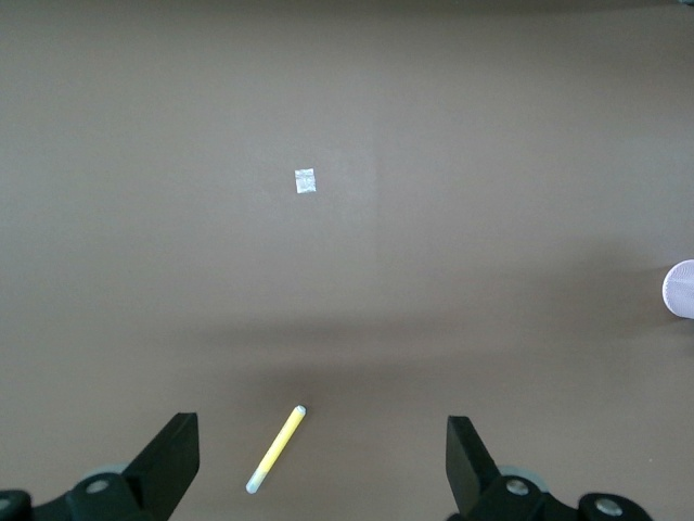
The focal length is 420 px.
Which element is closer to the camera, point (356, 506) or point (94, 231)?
point (94, 231)

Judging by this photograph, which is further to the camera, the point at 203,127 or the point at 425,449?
the point at 425,449

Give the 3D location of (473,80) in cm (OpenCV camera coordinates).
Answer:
(16.0, -24.0, 54.3)

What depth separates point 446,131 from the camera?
546 millimetres

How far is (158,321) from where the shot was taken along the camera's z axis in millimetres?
544

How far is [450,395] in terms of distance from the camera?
1.874 ft

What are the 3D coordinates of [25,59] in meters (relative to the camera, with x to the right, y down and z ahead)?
(-0.398, -0.252, 0.512)

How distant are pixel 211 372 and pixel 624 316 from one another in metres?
0.566

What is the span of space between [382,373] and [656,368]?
1.273 ft

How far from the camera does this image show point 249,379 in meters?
0.555

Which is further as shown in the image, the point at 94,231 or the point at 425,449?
the point at 425,449

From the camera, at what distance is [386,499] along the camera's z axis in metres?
0.577

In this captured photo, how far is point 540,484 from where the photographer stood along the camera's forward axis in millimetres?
588

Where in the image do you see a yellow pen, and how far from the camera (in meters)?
(277, 448), 0.553 meters

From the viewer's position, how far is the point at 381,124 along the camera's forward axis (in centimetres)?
54.1

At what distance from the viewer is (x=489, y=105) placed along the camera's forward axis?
0.547 metres

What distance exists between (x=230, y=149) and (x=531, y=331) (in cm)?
46.7

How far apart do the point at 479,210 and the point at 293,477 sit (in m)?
0.438
